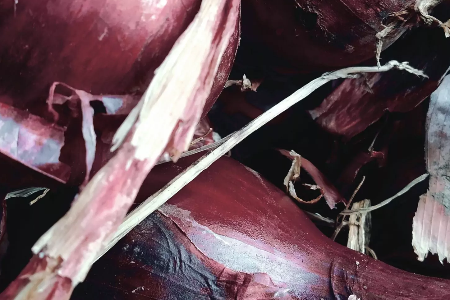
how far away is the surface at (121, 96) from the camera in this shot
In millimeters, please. Estimated at 135 mm.
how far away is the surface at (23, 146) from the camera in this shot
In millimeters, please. Estimated at 129 mm.
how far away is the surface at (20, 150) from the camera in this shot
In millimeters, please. Estimated at 128 mm.
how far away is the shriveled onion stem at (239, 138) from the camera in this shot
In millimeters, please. Estimated at 169 mm.
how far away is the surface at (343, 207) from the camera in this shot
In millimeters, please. Estimated at 194 mm.
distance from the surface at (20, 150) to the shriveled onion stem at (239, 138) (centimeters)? Straight line: 5.6 cm.
